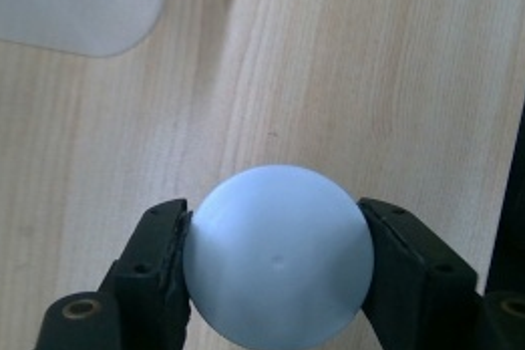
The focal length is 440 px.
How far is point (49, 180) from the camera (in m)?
0.19
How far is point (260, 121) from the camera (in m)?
0.18
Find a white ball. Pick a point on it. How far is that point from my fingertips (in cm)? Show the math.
Where the fingertips would meet: pixel (264, 238), depth ≈ 11.4 cm
White ball: pixel (278, 240), depth ≈ 8.4 cm
Ahead = object depth - fingertip depth = 8.4 - 11.4 = -3.0 cm
Right of the fingertips ≈ 0.0 cm
Down from the fingertips ≈ -0.2 cm
Total distance = sqrt(ahead^2 + right^2 + down^2) = sqrt((-3.0)^2 + 0.0^2 + (-0.2)^2) = 3.0 cm
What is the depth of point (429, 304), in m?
0.07
